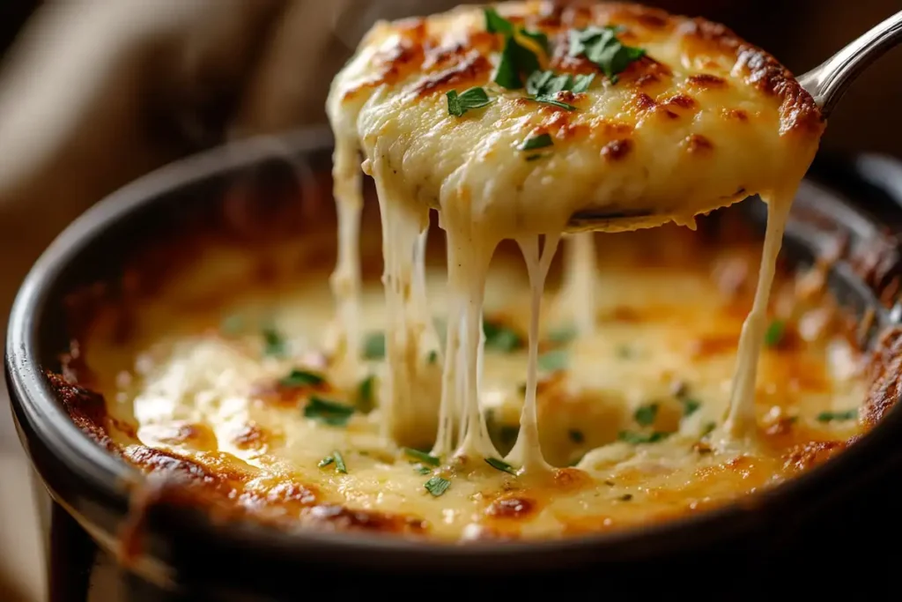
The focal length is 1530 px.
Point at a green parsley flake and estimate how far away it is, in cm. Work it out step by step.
Pixel: (604, 49)
Opposite edges: (570, 34), (632, 63)
Apparent span = √((632 − 570)² + (63 − 34)²) = 68 px
Real span ≈ 1.0 cm
Depth = focal length × real span / apparent span = 1530 × 1.0 / 68 = 22.5 cm
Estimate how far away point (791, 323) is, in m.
0.27
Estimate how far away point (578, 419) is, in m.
0.24
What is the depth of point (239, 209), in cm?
29.5
